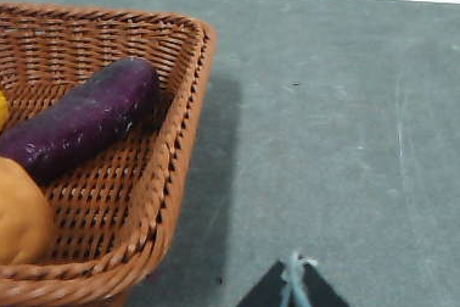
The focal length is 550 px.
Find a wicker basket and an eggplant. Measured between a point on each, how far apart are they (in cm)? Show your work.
Wicker basket: at (116, 205), depth ≈ 31.7 cm
Eggplant: at (97, 112), depth ≈ 32.8 cm
Difference in the image plane ≈ 5.6 cm
Depth difference = 32.8 - 31.7 = 1.1 cm
Total distance = √(difference in the image plane² + depth difference²) = √(5.6² + 1.1²) = 5.7 cm
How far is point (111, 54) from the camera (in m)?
0.418
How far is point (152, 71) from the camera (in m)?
0.380
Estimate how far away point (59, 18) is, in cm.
40.6
